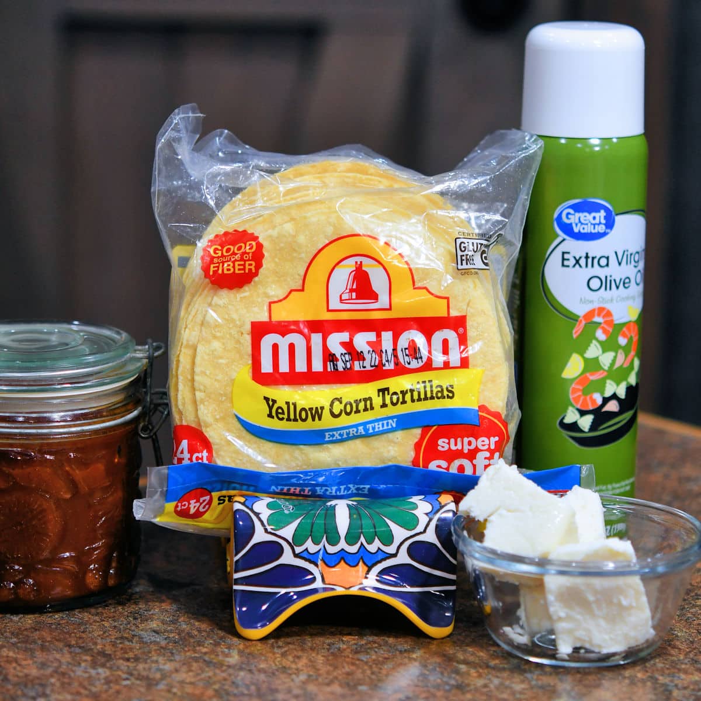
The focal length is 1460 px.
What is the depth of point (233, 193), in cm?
60.8
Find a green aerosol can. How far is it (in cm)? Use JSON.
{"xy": [584, 249], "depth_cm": 61.3}
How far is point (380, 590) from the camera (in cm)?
55.1
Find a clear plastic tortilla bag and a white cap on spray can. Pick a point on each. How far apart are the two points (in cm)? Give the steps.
Clear plastic tortilla bag: pixel (340, 304), depth ~ 58.7 cm
White cap on spray can: pixel (584, 80), depth ~ 60.8 cm
Difference across the image ~ 13.8 cm
Depth difference = 60.8 - 58.7 = 2.1 cm
Distance = sqrt(difference across the image**2 + depth difference**2) = sqrt(13.8**2 + 2.1**2) = 14.0 cm
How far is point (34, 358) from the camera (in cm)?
57.4
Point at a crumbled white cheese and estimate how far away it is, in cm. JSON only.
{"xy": [565, 540], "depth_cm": 52.8}
